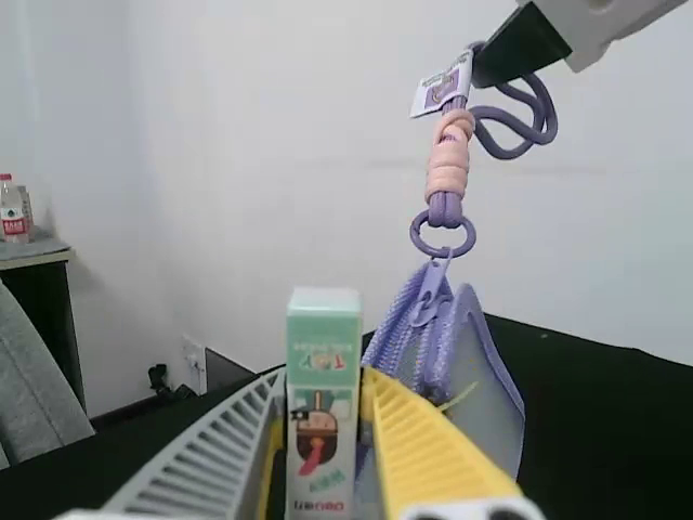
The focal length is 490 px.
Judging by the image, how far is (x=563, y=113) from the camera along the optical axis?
568mm
